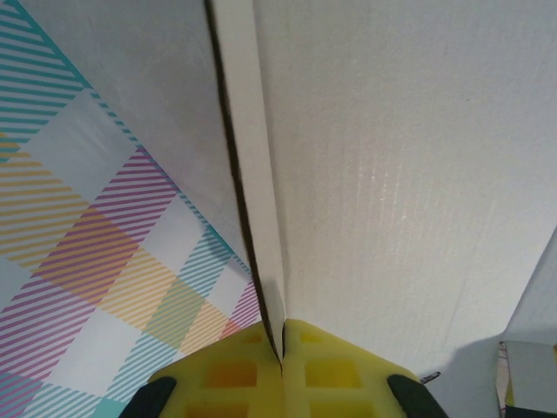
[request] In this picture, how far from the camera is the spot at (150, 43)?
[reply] 9.7 in
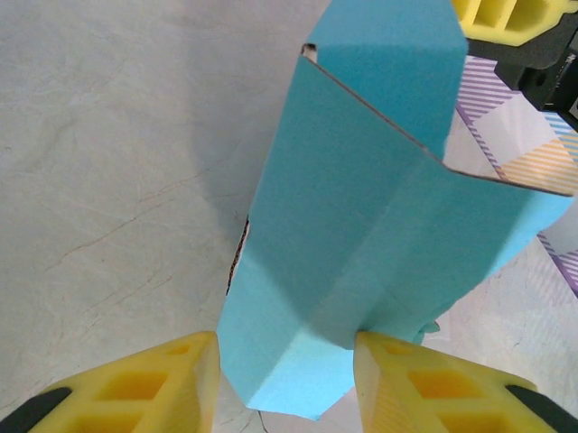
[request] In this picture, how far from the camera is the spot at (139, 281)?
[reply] 7.0 in
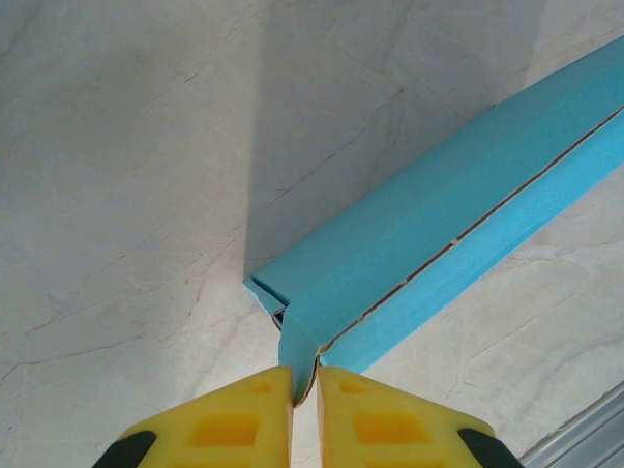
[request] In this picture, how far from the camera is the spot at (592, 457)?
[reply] 12.7 in
